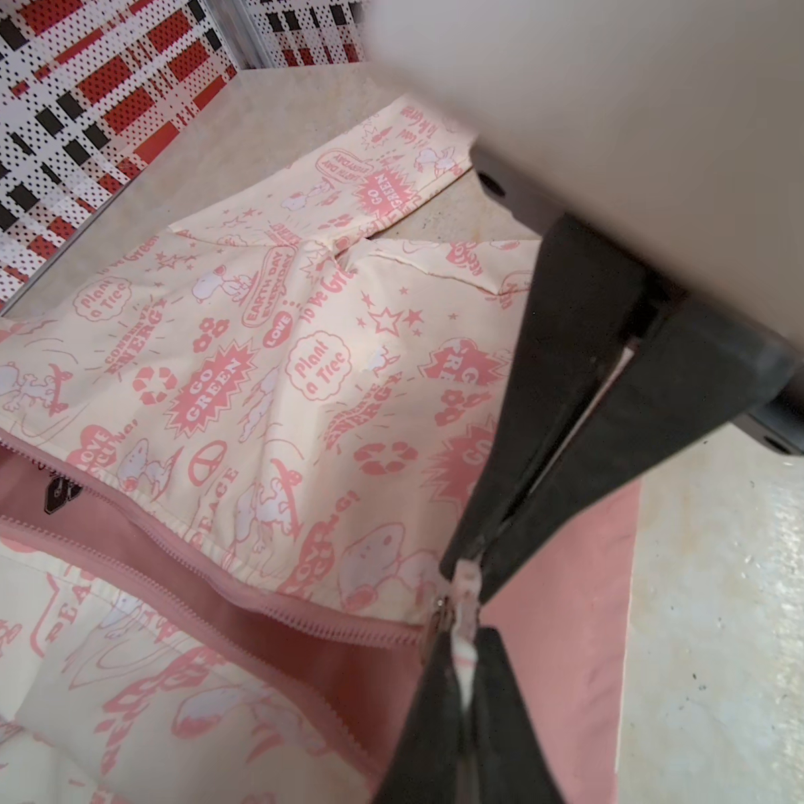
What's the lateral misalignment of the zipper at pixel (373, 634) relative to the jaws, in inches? Left 1.7 inches.
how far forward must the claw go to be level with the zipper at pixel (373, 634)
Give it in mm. Roughly 86 millimetres.
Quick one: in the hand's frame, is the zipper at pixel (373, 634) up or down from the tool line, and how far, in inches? Down 4.3 inches.
